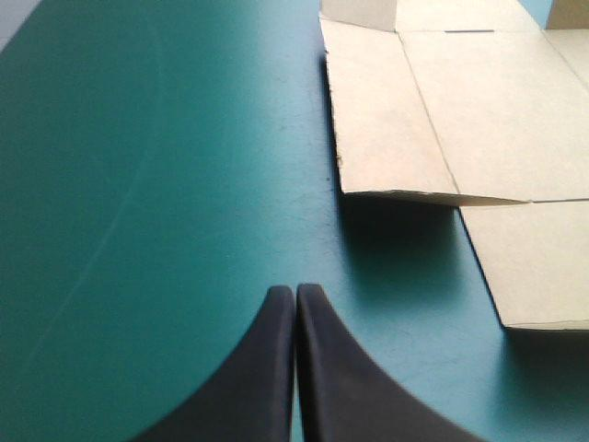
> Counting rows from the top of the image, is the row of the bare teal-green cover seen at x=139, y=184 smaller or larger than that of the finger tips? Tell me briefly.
The row number is smaller for the bare teal-green cover seen at x=139, y=184.
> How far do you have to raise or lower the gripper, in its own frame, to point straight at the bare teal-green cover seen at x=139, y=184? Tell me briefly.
The gripper should go 4.9 centimetres down.
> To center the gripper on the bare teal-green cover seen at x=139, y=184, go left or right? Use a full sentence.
The lateral correction needed for the bare teal-green cover seen at x=139, y=184 is to the left.
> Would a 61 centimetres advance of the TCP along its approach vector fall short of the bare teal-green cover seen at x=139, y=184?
no
